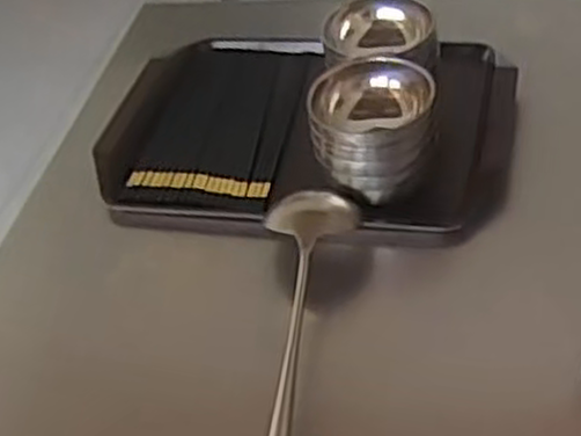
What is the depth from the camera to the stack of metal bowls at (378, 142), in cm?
84.2
